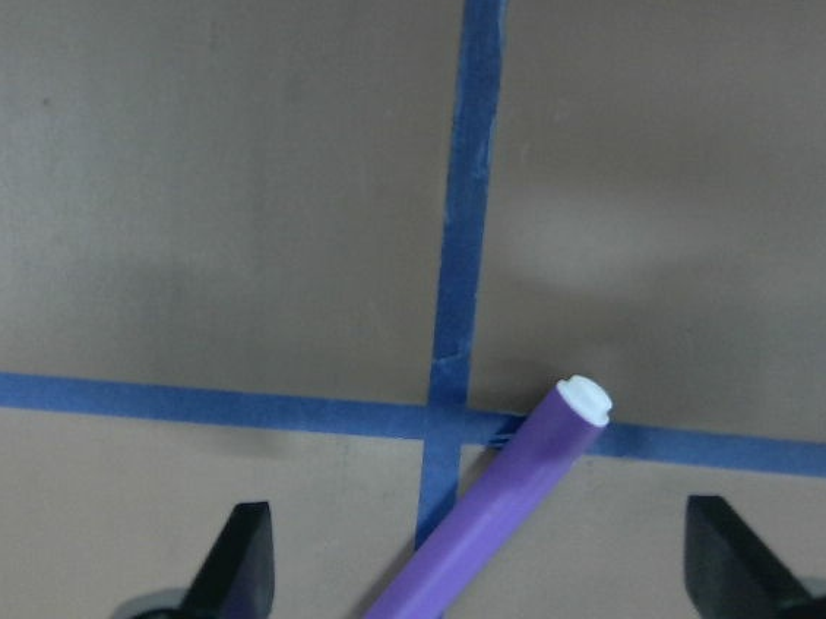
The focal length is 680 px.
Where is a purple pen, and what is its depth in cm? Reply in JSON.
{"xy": [562, 428], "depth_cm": 16.2}
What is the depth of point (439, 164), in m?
0.159
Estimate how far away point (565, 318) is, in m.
0.167
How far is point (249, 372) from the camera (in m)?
0.173
